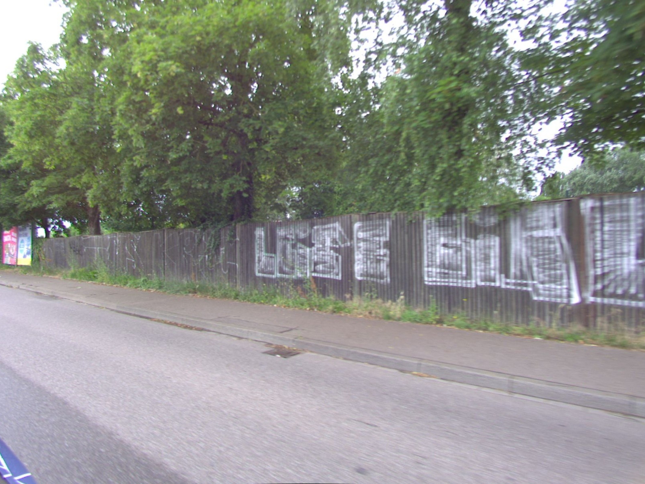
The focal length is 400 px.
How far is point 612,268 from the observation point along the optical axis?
579cm

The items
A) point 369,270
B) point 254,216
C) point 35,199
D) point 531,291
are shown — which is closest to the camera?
point 531,291

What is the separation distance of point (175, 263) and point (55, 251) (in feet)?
39.9

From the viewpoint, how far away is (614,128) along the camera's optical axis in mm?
8129

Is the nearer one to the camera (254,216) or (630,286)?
(630,286)

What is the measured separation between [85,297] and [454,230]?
1010cm

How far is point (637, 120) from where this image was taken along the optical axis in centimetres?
780

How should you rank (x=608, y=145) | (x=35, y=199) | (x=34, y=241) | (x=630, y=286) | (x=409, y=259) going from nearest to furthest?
(x=630, y=286) → (x=409, y=259) → (x=608, y=145) → (x=35, y=199) → (x=34, y=241)

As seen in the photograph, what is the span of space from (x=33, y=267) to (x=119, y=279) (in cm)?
1328

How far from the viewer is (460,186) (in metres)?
6.87

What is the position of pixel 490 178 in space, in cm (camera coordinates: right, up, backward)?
(262, 96, -636)

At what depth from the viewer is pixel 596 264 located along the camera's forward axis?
591cm

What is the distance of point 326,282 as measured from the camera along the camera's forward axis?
9.05 meters

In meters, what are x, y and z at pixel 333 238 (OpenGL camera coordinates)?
(0.23, 0.08, -8.97)

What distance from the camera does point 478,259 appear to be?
6974mm

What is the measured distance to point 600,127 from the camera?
8480mm

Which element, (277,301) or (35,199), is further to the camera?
(35,199)

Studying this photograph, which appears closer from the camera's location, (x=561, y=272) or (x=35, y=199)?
(x=561, y=272)

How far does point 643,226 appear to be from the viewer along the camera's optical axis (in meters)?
5.58

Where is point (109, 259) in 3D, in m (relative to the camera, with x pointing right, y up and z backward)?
(-8.95, -0.72, -16.62)

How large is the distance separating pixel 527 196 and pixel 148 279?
494 inches

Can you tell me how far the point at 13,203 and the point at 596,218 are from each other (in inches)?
935

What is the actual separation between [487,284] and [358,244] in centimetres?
269
